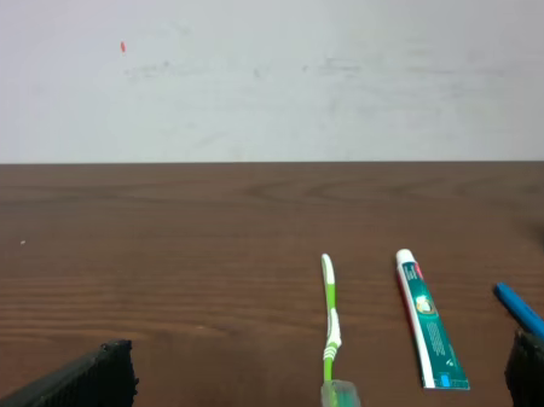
Question: I need to center on the toothbrush at 341,405. Shift left or right?
Answer: right

Question: how much further forward from the gripper tips to the toothbrush at 341,405
Answer: 4.1 inches

